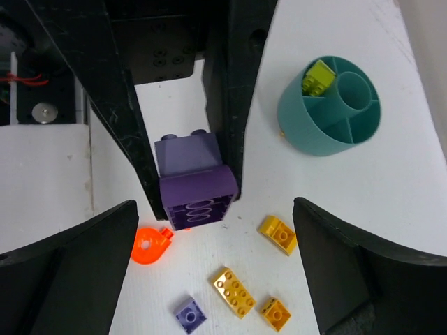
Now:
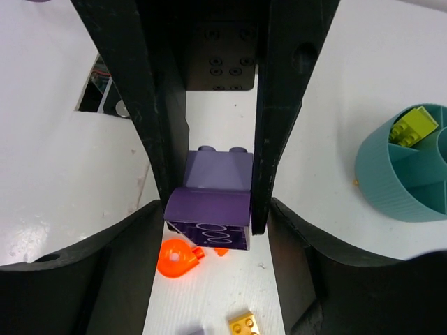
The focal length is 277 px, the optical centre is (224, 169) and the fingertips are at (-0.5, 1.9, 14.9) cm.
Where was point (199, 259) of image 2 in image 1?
[169, 239]
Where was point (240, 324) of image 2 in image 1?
[221, 279]
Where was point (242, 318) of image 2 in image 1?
[221, 274]
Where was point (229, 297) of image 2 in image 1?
[205, 262]
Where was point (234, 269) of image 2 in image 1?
[202, 236]
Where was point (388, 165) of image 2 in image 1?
[306, 113]
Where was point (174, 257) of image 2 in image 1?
[145, 245]
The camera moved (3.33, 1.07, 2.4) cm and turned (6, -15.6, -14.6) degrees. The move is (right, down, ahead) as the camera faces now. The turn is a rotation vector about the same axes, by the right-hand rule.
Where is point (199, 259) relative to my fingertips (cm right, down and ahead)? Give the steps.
Match in image 1: (169, 239)
Lens distortion: small
With the camera's turn undone = (169, 239) rotated by (-6, 15.6, 14.6) degrees = (224, 262)
Shift in x = 224 - 199 = 25 px
Pixels from centre = 224 - 224 = 0 px
Depth = (focal length * move right - pixels from centre * move ahead) / shift = (277 * 3.33 - 0 * 2.4) / 25 = (922.41 - 0) / 25 = 922.41 / 25 = 36.9 cm
Right of the camera = (x - centre x) * depth / focal length = (199 - 224) * 36.9 / 277 = -3.3 cm
Down from the camera = (y - centre y) * depth / focal length = (259 - 169) * 36.9 / 277 = 12.0 cm
Offset = (right, down, depth) - fingertips = (-3.3, 12.0, 36.9) - (-0.5, 1.9, 14.9) = (-2.8, 10.1, 22.0) cm
Between the fingers? no
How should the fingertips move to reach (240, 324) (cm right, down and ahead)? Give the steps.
Match in image 1: (221, 279)
Lens distortion: small
With the camera's turn undone = (221, 279) rotated by (-6, 15.6, 14.6) degrees = (265, 322)
Shift in x = 265 - 240 = 25 px
Pixels from centre = 265 - 224 = 41 px
Depth = (focal length * move right - pixels from centre * move ahead) / shift = (277 * 3.33 - 41 * 2.4) / 25 = (922.41 - 98.4) / 25 = 824.01 / 25 = 33.0 cm
Right of the camera = (x - centre x) * depth / focal length = (240 - 224) * 33.0 / 277 = 1.9 cm
Down from the camera = (y - centre y) * depth / focal length = (324 - 169) * 33.0 / 277 = 18.5 cm
Offset = (right, down, depth) - fingertips = (1.9, 18.5, 33.0) - (-0.5, 1.9, 14.9) = (2.4, 16.6, 18.1) cm
Between the fingers? no
